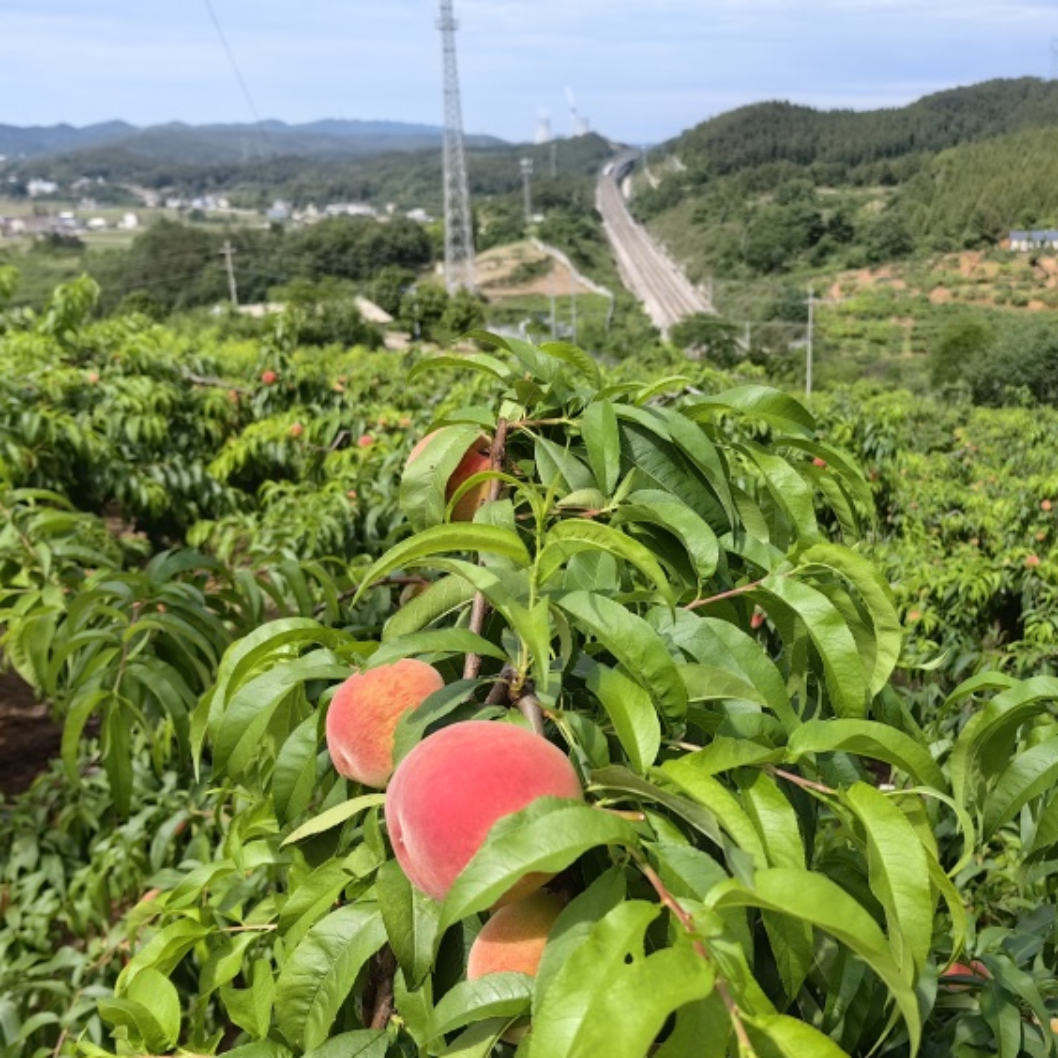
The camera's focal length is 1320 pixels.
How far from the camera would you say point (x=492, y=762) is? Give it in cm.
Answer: 55.4 centimeters
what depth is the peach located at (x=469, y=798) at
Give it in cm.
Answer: 55.3 centimeters
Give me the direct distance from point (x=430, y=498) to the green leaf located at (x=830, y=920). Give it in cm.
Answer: 24.9 centimeters
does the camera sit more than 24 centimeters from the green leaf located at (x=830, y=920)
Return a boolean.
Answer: True
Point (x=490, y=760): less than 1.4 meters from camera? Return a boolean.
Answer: True
